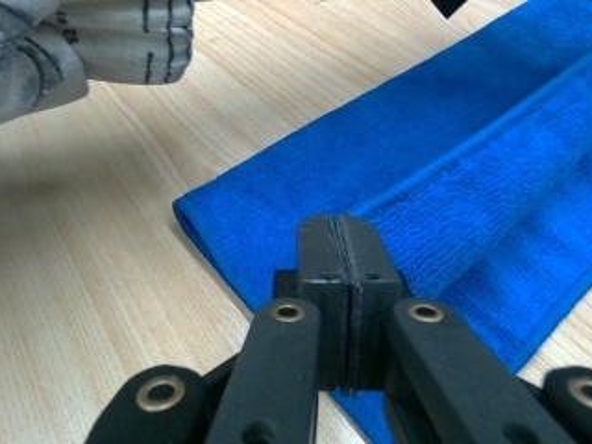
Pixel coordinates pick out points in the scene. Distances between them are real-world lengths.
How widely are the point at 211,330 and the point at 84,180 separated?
0.371 ft

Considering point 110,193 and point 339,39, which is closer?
point 110,193

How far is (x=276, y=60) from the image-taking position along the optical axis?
0.892 ft

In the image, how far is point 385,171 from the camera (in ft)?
0.665

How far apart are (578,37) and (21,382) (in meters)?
0.360

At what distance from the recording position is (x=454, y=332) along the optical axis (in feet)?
0.210

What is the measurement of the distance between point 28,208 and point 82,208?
27 millimetres

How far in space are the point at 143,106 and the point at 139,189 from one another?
70 millimetres

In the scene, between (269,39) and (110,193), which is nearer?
(110,193)

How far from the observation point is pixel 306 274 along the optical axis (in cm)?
8.0

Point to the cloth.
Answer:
[478, 158]

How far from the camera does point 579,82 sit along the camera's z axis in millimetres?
193

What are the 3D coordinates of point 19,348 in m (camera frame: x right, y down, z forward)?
(-0.108, 0.049, 0.156)

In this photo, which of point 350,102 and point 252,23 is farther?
point 252,23

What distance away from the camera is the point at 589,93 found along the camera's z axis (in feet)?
0.624

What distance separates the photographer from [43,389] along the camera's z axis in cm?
14.7

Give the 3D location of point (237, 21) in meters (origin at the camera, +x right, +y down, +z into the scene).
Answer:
(-0.044, -0.153, 0.306)

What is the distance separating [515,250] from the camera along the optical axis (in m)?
0.171
